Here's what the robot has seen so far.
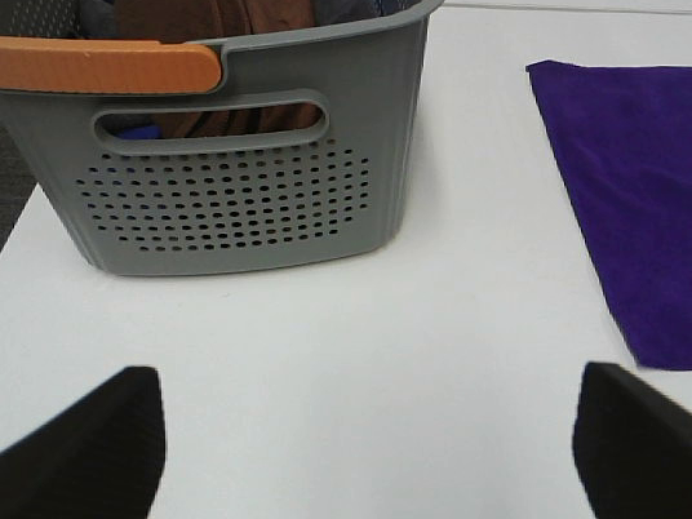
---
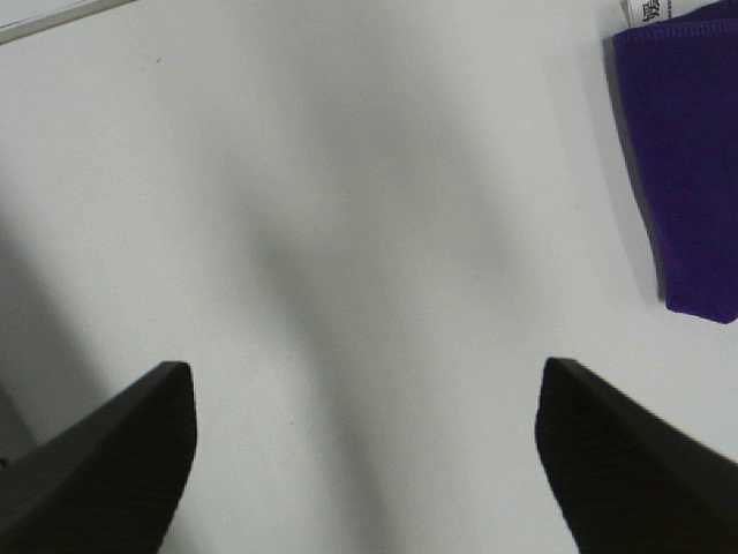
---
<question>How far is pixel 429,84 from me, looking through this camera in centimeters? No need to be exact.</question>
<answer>The depth is 29cm.</answer>
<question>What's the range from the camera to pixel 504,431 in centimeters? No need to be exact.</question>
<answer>Around 29cm.</answer>
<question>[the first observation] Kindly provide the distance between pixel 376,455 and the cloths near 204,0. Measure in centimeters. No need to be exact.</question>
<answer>34cm</answer>
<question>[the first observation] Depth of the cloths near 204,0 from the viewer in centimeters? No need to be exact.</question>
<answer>It's about 47cm away.</answer>
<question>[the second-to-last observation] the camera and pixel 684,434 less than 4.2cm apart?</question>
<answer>no</answer>
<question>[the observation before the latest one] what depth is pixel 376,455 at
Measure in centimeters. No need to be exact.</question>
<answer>Its depth is about 37cm.</answer>
